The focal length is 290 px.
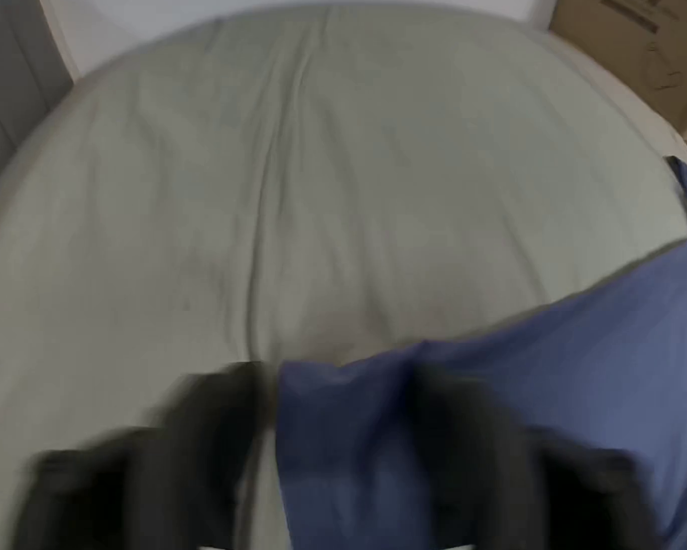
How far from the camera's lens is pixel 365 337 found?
0.12 m

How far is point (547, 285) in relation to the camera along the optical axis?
0.13 metres

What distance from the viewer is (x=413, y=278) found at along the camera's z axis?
0.439 feet

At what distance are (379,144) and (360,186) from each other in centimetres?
4.3

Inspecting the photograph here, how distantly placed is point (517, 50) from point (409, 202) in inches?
18.20

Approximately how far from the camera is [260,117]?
0.20 m

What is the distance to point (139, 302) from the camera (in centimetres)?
12.8

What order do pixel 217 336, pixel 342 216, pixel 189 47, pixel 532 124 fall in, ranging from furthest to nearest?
pixel 189 47, pixel 532 124, pixel 342 216, pixel 217 336

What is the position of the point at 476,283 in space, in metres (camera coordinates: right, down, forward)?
(0.065, 0.005, 0.132)

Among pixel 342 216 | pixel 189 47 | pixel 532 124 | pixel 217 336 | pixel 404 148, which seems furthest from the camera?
pixel 189 47

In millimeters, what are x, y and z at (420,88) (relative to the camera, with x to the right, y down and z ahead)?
(73, -171, 221)

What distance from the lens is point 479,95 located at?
22.1 centimetres

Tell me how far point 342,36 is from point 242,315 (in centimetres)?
39.6

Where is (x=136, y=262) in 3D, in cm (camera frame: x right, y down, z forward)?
(-12.1, -0.5, 13.9)

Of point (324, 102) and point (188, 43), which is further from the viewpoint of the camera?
point (188, 43)

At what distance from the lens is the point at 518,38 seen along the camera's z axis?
1.252 feet

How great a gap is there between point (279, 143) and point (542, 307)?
19.2 cm

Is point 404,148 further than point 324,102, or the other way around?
point 324,102

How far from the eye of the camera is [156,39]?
443 mm

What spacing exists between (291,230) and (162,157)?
0.457 ft

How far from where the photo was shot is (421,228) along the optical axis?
5.77 inches
